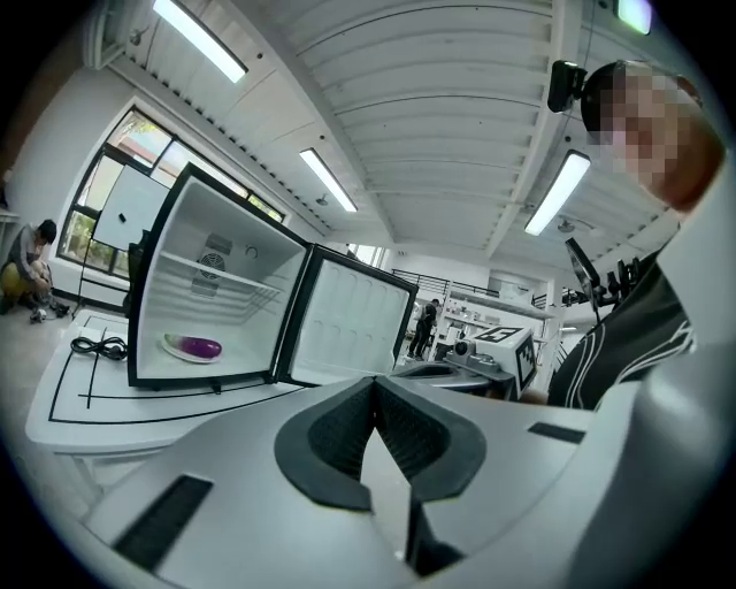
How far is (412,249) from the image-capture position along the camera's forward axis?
12.205ft

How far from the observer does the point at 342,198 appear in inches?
95.30

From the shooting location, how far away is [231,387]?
394mm

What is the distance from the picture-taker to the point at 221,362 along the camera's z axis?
40.3 cm

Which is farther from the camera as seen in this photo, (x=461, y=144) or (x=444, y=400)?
(x=461, y=144)

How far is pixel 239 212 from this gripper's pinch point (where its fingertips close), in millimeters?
465

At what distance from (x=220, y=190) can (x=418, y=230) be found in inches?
139.24

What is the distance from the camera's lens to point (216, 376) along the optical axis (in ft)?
1.135

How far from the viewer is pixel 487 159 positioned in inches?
53.63

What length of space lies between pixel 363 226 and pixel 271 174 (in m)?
2.218

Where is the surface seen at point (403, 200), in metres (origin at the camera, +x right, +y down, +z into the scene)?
(0.539, -1.498, 2.602)

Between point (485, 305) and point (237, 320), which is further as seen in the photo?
point (485, 305)

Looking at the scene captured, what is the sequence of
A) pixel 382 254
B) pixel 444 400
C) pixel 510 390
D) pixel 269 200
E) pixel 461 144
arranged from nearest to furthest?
pixel 444 400 < pixel 510 390 < pixel 461 144 < pixel 269 200 < pixel 382 254

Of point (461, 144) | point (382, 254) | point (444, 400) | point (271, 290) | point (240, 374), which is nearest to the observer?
point (444, 400)

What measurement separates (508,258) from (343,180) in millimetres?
3380

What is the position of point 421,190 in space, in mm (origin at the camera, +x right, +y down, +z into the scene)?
(720, -1433, 2170)

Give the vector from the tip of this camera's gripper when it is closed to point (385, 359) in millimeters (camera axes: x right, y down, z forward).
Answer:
(52, 195, 515)

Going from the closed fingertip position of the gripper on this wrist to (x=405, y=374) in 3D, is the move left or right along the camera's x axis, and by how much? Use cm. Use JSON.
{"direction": "right", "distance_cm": 3.0}

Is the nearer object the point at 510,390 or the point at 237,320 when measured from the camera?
the point at 510,390

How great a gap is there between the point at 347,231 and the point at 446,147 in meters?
3.152

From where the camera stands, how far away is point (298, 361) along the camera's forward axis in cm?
50.3

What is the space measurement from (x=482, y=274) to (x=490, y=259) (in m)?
0.378

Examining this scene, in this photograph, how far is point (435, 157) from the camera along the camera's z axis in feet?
5.284

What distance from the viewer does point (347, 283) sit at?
579 millimetres

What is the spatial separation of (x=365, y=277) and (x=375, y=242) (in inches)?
140.64

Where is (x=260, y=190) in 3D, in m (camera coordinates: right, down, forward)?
(-2.112, -1.991, 2.759)

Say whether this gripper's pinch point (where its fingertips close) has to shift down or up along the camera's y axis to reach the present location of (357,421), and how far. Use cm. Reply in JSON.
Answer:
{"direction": "down", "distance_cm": 1.9}
